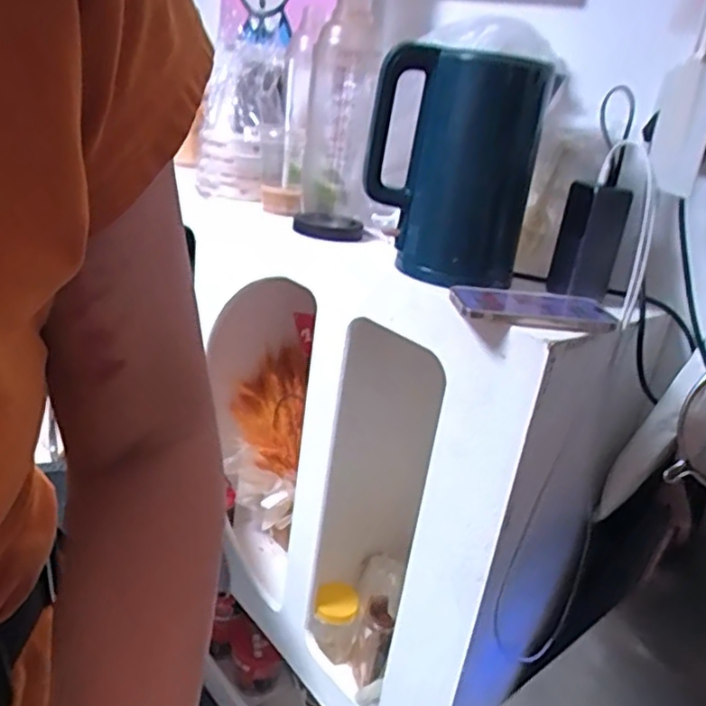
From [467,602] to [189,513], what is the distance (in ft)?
1.758

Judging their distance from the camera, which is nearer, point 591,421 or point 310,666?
point 591,421

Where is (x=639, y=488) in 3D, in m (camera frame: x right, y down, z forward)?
(0.333, 0.158, 0.749)

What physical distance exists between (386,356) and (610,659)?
1.452 ft

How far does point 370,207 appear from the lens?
902mm

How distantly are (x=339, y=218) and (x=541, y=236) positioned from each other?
0.287 m

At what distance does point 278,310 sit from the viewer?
1216 mm

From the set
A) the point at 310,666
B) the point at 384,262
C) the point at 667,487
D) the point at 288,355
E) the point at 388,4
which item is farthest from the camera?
the point at 288,355

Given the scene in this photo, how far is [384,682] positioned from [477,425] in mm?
429

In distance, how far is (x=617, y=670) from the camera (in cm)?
74.8

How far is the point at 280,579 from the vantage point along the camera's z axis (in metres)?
1.092

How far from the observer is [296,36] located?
1.102 meters

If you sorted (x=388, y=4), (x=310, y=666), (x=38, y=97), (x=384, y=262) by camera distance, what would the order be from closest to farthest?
1. (x=38, y=97)
2. (x=384, y=262)
3. (x=388, y=4)
4. (x=310, y=666)

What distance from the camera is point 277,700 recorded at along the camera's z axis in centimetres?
133.0

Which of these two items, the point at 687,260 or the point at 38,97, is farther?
the point at 687,260

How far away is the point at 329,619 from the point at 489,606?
0.299m

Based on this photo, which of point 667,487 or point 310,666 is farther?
point 310,666

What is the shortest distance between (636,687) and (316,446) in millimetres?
496

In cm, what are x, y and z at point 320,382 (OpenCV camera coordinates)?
(-4.5, 4.1, 90.2)

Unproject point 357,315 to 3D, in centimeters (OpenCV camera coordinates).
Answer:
(0.6, -4.7, 81.5)

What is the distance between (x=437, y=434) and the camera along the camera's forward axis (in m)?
0.735

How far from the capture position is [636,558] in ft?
2.508

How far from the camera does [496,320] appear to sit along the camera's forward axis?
25.32 inches
